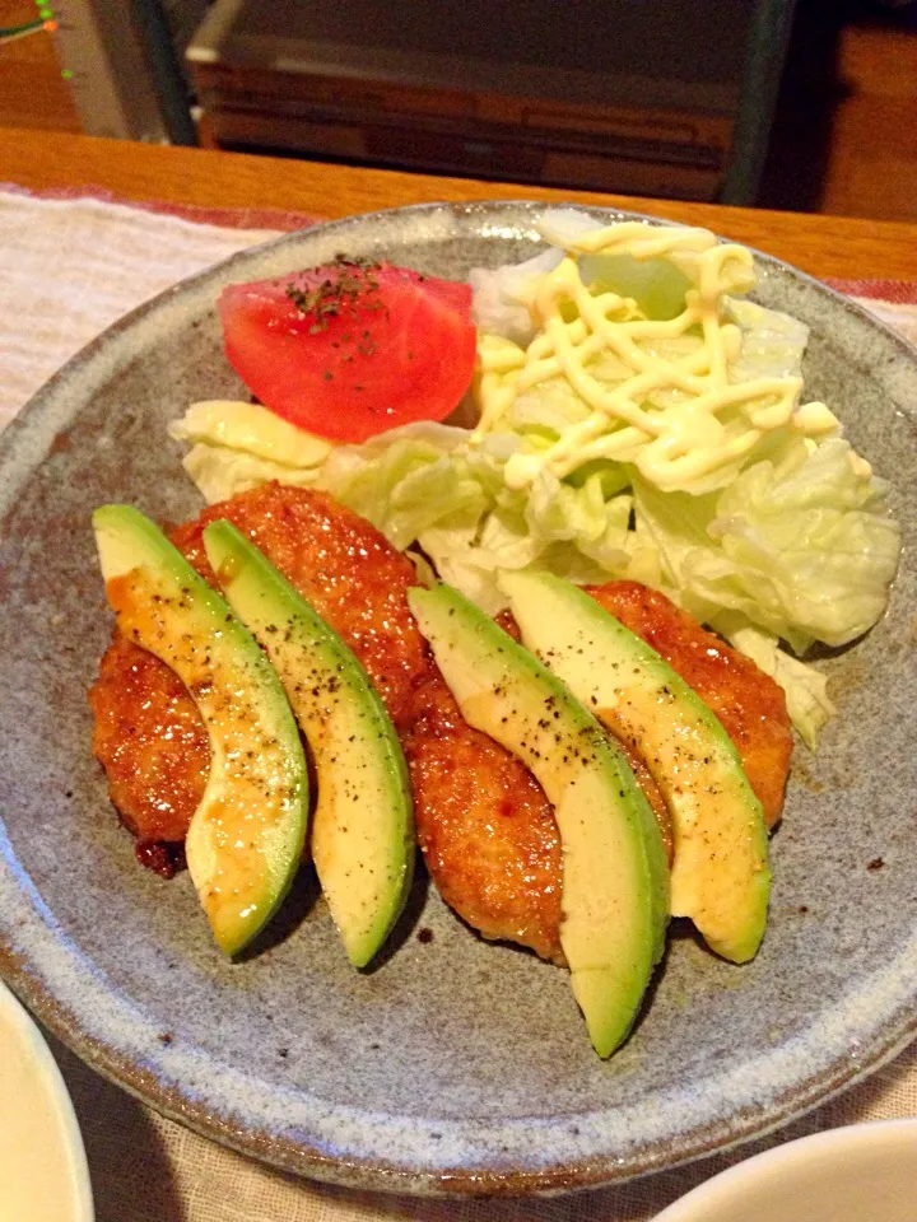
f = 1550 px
Determine the physical width of the lettuce leaf at [782, 545]. (Unit: metres) Round it. Number only.

0.06

camera to the avocado slice at [580, 806] distance pls
(Unit: metres) Round it. Number only.

0.30

Please, the length of the avocado slice at [580, 806], in metres? Round it. Number only.

0.09

